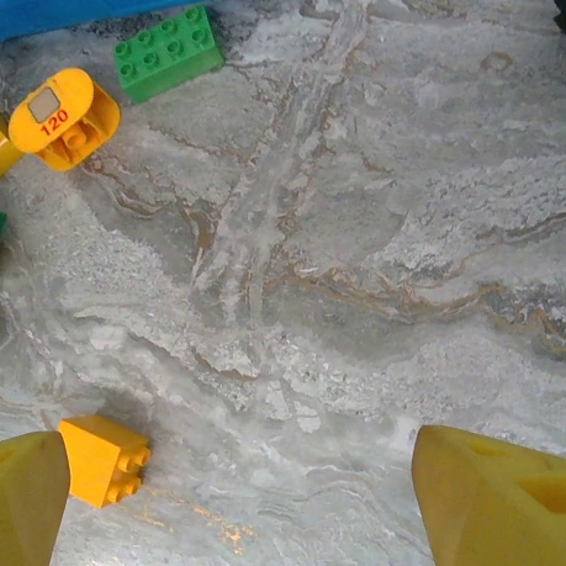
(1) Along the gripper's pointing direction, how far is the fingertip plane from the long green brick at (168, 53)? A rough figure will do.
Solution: 24 centimeters.
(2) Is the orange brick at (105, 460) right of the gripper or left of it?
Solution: Left.
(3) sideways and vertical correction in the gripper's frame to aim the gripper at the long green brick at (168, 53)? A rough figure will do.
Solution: Left 4 centimeters, then up 7 centimeters.
